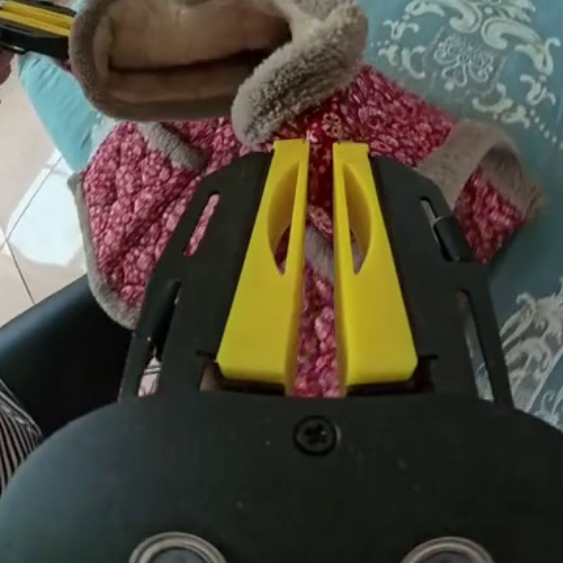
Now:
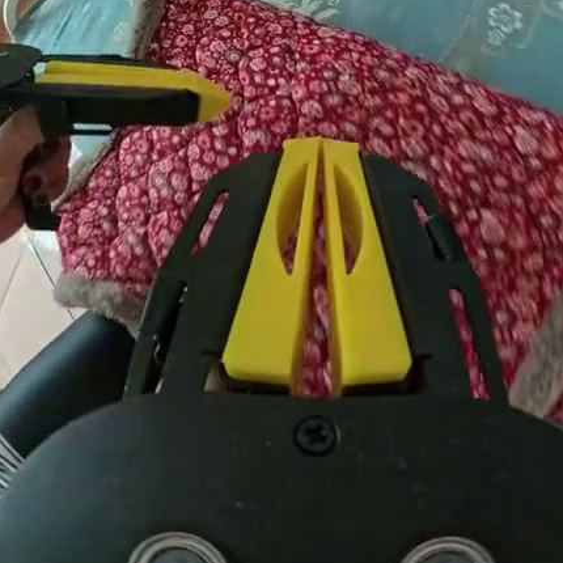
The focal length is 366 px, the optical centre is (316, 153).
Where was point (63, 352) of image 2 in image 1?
[40, 317]
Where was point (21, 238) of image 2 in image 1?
out of view
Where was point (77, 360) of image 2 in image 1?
[51, 324]
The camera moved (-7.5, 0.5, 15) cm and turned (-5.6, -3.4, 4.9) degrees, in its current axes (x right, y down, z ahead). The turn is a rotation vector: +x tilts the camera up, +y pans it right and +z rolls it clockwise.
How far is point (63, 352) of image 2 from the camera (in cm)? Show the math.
Same point in image 1: (40, 317)
Lens distortion: too large to triangulate
Depth by eye ≈ 34.3 cm
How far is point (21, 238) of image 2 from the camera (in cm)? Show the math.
Same point in image 1: out of view, so can't triangulate
Depth by eye ≈ 152.2 cm
